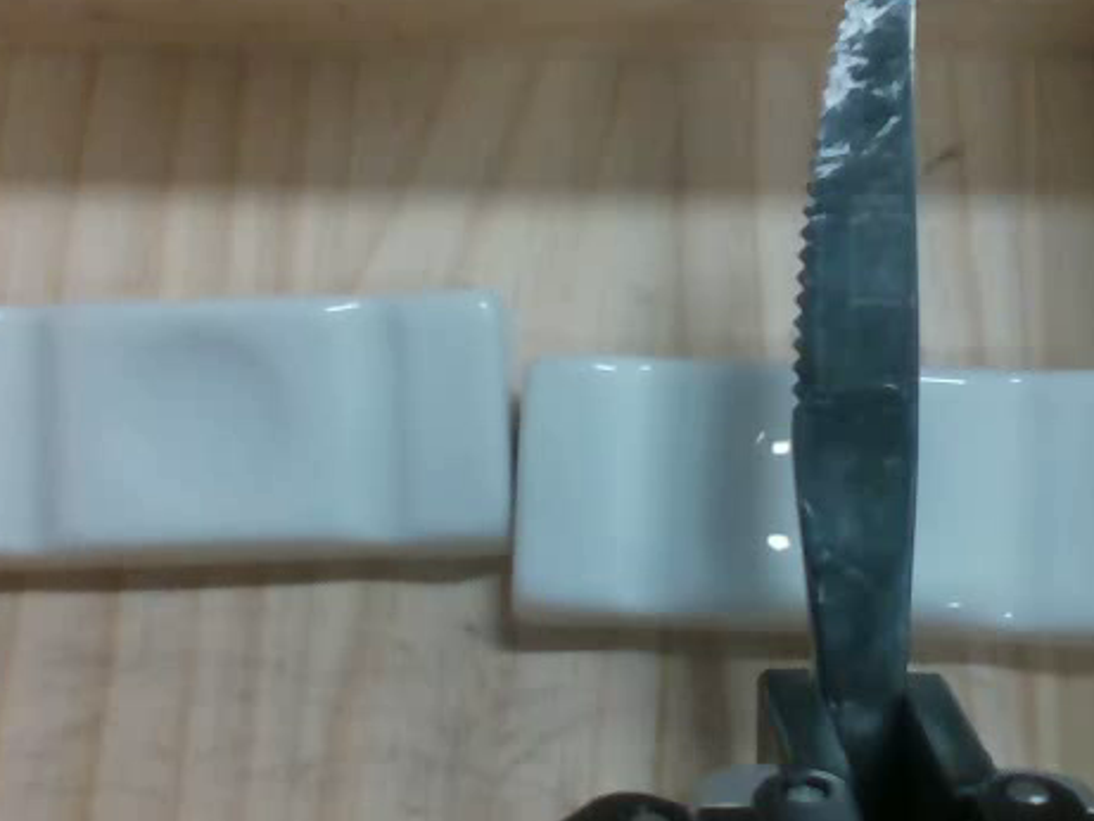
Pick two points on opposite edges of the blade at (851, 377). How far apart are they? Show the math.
Physical span ~ 1.4 cm
Edge pixels: (799, 376), (918, 379)
Span in the image = sqrt((918 - 799)**2 + (379 - 376)**2) = 119 px
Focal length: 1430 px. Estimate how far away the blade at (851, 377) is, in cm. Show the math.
Depth = focal length * physical span / span in the image = 1430 * 1.4 / 119 = 16.8 cm
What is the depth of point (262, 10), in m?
0.26
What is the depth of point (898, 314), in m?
0.17
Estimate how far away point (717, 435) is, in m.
0.23
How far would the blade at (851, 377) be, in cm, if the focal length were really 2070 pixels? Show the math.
Depth = focal length * physical span / span in the image = 2070 * 1.4 / 119 = 24.4 cm
